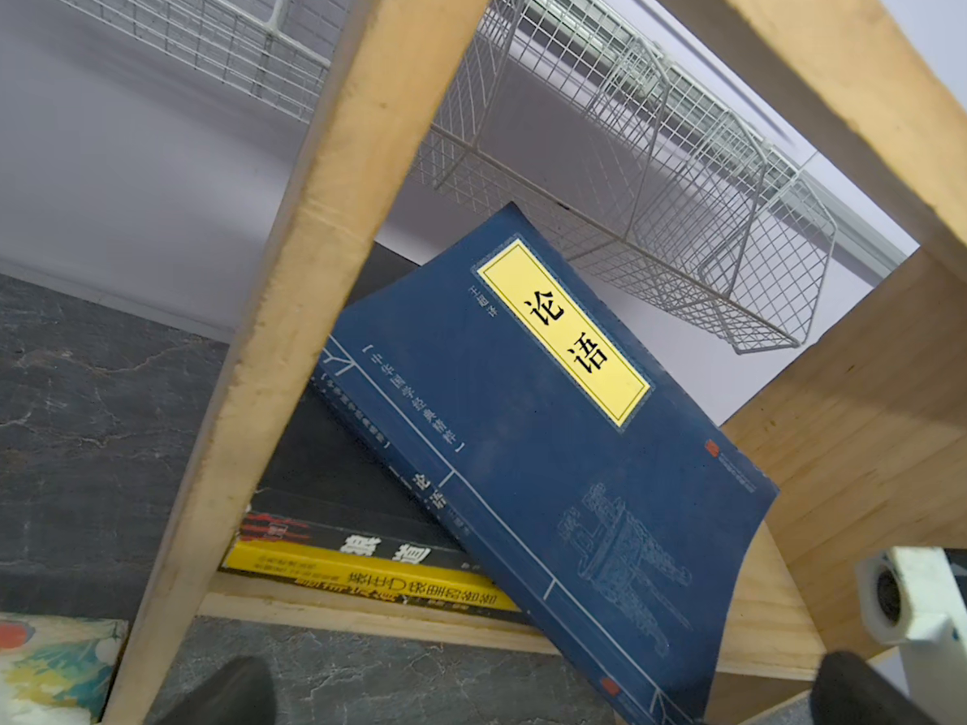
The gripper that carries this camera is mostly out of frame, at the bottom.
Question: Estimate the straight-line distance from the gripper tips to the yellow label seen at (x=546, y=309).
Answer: roughly 176 mm

